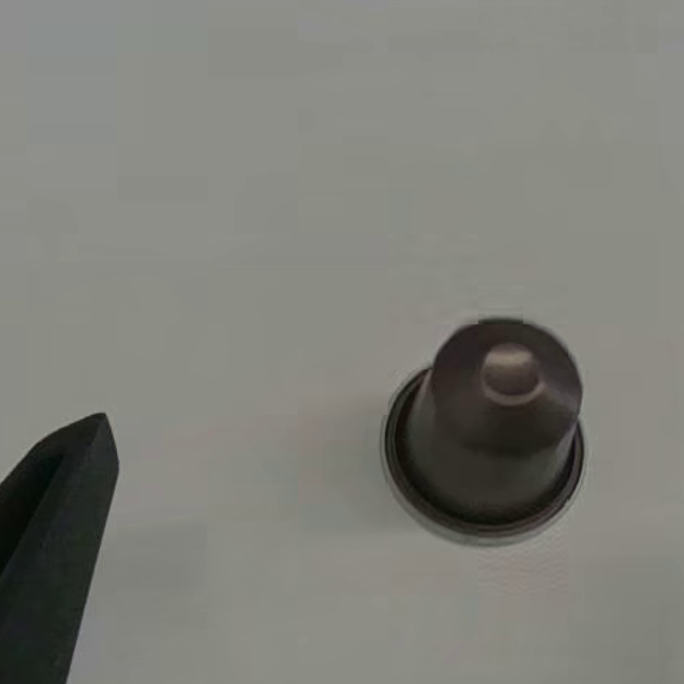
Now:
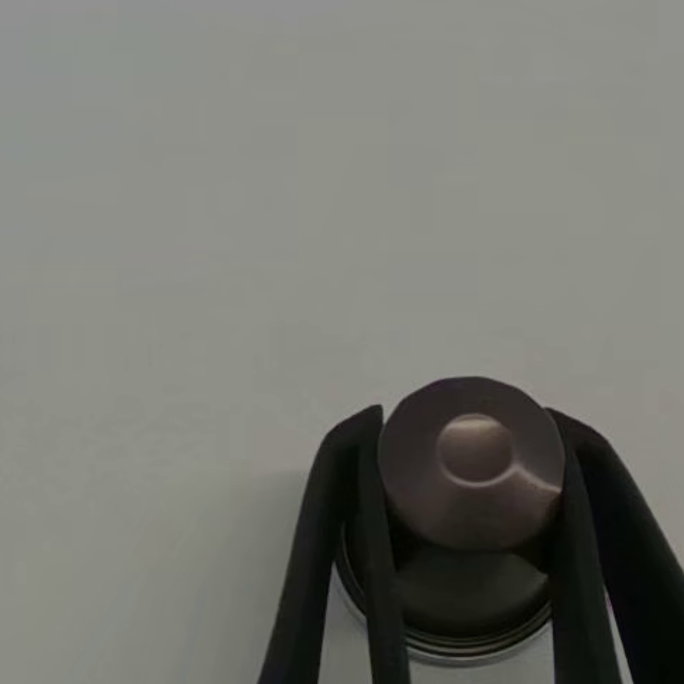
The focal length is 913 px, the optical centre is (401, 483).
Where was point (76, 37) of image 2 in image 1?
[100, 33]
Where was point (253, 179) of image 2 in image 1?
[254, 156]
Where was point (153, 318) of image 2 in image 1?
[171, 274]
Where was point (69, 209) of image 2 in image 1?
[99, 182]
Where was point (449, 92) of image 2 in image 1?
[421, 79]
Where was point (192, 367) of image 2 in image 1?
[205, 315]
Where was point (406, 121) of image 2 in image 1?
[385, 105]
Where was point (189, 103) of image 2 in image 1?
[198, 90]
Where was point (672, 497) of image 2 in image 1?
[604, 419]
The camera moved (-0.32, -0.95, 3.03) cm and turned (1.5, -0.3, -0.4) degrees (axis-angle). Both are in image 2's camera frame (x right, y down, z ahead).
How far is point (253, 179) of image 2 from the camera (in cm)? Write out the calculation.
Match in image 1: (254, 156)
Lens distortion: small
With the camera's turn undone = (254, 156) rotated by (-1.5, 0.3, 0.4) degrees = (262, 182)
Parallax in x = 262 − 253 = 9 px, too small to triangulate
Depth by eye ≈ 16.4 cm
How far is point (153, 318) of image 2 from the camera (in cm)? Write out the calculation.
Match in image 1: (171, 274)
Lens distortion: small
With the camera's turn undone = (171, 274) rotated by (-1.5, 0.3, 0.4) degrees = (179, 298)
Parallax in x = 179 − 153 = 26 px
Pixels from centre = 179 − 401 = -222 px
Depth = (focal length × move right − pixels from centre × move ahead) / parallax = (913 × (-0.32) − (-222) × 3.03) / 26 = (-292.16 − (-672.66)) / 26 = 380.5 / 26 = 14.6 cm
